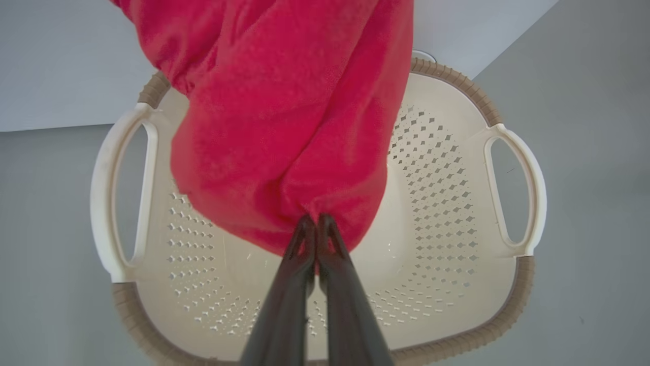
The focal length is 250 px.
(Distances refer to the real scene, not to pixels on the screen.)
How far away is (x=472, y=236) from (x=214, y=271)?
0.772 feet

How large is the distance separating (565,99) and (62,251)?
2.668 ft

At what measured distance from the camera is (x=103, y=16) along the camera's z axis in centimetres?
14.8

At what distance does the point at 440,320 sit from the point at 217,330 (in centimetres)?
15.7

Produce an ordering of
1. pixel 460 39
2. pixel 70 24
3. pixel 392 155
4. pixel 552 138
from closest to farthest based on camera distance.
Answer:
pixel 70 24, pixel 460 39, pixel 392 155, pixel 552 138

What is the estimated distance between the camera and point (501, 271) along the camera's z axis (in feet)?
0.599

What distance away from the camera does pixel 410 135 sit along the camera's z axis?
0.886ft

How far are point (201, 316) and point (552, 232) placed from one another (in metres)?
0.480

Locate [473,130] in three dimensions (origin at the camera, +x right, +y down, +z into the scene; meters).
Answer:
(0.131, -0.055, 0.215)

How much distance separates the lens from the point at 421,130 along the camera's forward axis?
0.843 feet

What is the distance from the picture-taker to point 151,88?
0.534 feet

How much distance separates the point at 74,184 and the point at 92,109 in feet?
0.288

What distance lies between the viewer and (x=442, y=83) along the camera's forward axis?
0.213 m

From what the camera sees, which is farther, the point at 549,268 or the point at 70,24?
the point at 549,268

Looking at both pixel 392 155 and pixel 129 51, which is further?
pixel 392 155

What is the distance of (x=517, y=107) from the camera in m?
0.421

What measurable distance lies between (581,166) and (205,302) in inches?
24.10

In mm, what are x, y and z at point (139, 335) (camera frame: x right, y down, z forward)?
(-100, 77, 129)

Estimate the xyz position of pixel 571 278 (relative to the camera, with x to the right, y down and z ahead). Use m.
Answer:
(0.369, 0.127, 0.352)

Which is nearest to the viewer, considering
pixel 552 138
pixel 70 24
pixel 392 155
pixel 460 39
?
pixel 70 24

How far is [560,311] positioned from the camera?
334 millimetres

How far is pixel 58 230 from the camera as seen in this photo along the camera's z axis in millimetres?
248

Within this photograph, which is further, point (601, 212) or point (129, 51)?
point (601, 212)
